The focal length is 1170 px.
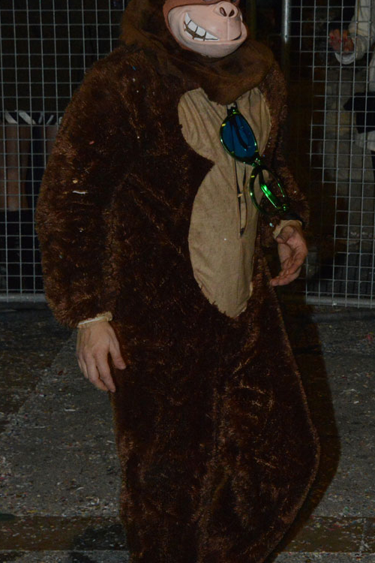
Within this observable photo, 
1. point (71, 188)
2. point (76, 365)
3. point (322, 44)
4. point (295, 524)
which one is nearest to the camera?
point (71, 188)

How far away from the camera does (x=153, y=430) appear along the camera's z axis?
303cm

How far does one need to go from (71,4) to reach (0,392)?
2.22 metres

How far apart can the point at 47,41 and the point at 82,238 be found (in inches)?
141

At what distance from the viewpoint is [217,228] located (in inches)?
119

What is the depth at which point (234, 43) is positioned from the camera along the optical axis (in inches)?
119

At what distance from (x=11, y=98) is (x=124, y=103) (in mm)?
3491

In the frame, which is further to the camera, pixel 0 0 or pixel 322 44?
pixel 322 44

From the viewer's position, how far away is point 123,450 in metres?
3.05

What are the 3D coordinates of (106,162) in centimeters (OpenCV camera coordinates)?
(-20, -30, 294)

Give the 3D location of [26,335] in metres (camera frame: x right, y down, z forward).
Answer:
(-0.88, 0.30, 6.44)

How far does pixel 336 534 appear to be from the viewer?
4074 mm

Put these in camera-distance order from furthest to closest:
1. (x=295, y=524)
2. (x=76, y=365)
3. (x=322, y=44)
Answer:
(x=322, y=44) → (x=76, y=365) → (x=295, y=524)

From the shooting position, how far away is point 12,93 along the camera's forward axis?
6.36 meters

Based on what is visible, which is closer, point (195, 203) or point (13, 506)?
point (195, 203)

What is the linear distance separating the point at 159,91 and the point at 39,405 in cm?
272

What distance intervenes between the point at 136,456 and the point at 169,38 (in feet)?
3.57

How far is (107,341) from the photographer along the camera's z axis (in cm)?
293

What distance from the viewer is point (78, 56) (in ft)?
20.4

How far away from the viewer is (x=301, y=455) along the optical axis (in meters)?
3.25

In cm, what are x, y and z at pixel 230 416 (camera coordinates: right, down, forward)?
(12, 37, 319)

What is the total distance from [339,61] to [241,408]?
309 centimetres

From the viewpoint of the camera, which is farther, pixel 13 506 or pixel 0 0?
pixel 0 0
